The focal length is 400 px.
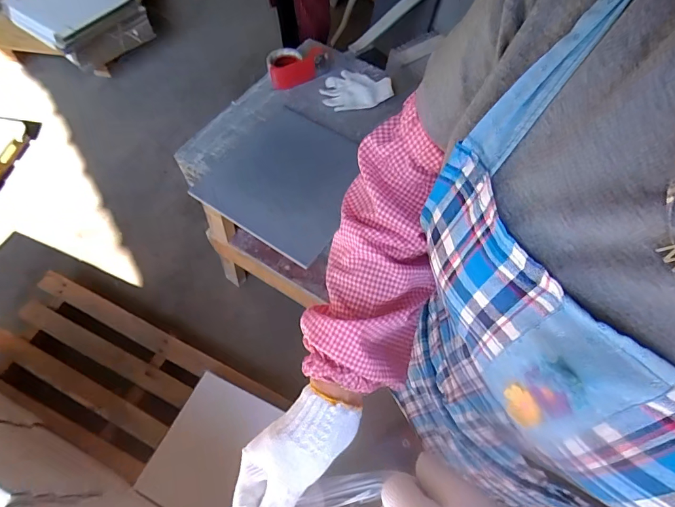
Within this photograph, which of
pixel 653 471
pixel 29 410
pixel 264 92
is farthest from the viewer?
pixel 29 410

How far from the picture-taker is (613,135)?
17.0 centimetres

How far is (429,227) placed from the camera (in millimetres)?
272

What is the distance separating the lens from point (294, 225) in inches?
32.22

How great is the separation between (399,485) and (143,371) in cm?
113.5

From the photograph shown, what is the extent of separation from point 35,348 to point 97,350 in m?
0.187

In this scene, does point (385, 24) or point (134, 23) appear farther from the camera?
point (134, 23)

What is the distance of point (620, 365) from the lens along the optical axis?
17.7 centimetres

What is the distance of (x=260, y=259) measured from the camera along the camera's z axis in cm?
113.0

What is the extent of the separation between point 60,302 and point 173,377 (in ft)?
1.601

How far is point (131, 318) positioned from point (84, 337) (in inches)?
6.26

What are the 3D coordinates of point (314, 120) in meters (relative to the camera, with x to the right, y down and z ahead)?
(-0.055, -0.318, 0.966)

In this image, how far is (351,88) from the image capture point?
1003 millimetres

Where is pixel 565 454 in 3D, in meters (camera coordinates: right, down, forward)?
(0.122, 0.107, 0.215)

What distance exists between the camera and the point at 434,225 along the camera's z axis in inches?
10.35

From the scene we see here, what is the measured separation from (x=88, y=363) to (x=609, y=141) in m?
1.415

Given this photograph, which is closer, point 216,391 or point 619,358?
point 619,358

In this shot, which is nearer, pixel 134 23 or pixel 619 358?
pixel 619 358

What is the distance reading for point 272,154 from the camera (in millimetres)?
910

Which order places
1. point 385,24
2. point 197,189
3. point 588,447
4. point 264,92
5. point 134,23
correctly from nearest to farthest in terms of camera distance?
1. point 588,447
2. point 197,189
3. point 264,92
4. point 385,24
5. point 134,23

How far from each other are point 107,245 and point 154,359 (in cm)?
56.1

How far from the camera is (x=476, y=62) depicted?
24.5cm

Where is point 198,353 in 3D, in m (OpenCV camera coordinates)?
(-0.426, 0.307, 1.237)
